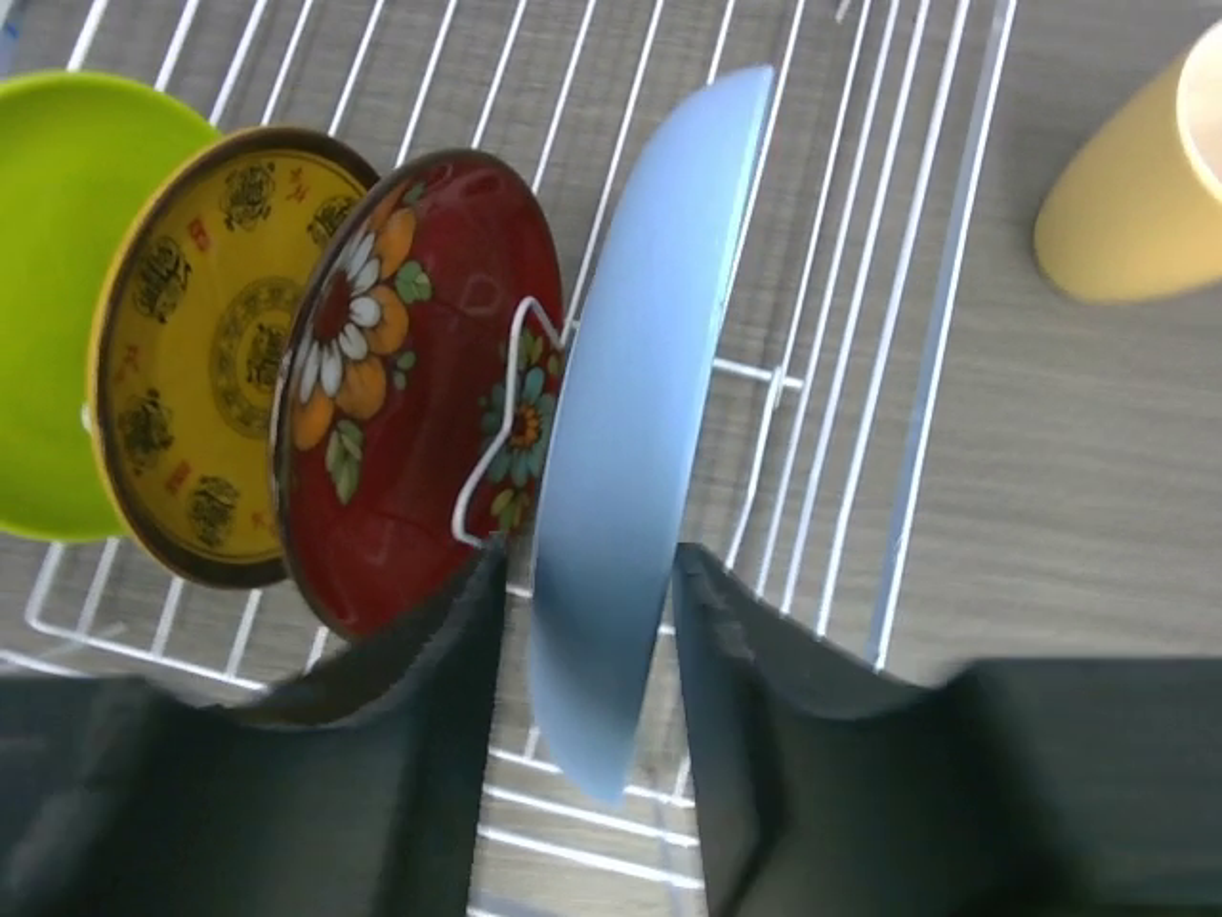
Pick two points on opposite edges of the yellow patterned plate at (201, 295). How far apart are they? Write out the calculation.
Actual size ≈ 13.1 cm
Edges: (161, 560), (263, 129)
Size in the image = sqrt((263 - 161)^2 + (560 - 129)^2) = 443 px
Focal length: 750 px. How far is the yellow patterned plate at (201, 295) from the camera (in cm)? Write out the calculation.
Distance from the camera = focal length * actual size / size in the image = 750 * 13.1 / 443 = 22.2 cm
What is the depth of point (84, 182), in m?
0.234
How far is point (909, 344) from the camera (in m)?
0.335
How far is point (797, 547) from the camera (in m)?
0.321
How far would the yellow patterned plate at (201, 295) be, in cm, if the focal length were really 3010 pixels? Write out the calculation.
Distance from the camera = focal length * actual size / size in the image = 3010 * 13.1 / 443 = 89.0 cm
